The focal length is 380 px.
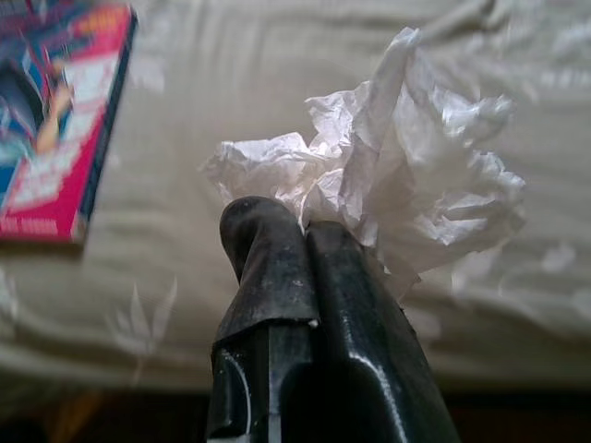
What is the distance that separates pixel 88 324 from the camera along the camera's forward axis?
0.852 feet

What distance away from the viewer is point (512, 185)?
100 millimetres

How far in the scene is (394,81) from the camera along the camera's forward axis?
0.300ft

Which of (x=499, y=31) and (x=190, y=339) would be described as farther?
(x=499, y=31)

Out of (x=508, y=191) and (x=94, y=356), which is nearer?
(x=508, y=191)

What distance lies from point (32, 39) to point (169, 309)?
23.2 cm

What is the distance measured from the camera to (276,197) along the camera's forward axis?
0.354 ft

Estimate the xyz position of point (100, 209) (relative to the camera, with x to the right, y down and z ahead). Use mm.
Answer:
(-136, -8, 259)

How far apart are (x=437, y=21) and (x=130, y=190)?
30.7cm

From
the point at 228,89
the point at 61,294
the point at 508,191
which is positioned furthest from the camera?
the point at 228,89

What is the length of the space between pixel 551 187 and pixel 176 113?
0.305 meters

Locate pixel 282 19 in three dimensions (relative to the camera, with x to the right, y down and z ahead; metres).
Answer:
(-0.010, -0.176, 0.321)

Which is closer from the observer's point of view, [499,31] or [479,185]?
[479,185]

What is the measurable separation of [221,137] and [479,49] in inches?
9.83

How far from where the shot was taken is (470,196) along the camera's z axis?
0.101 m

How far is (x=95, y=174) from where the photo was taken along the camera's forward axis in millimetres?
260

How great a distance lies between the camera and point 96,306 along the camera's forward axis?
257mm

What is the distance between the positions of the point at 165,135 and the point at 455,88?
0.247 meters

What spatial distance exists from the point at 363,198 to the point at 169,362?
24.0 cm

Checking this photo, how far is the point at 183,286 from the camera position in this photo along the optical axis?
26.1 cm

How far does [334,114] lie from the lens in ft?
0.398

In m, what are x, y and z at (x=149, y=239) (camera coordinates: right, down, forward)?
(-0.102, 0.013, 0.261)

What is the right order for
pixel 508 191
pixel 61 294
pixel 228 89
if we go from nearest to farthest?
pixel 508 191 < pixel 61 294 < pixel 228 89
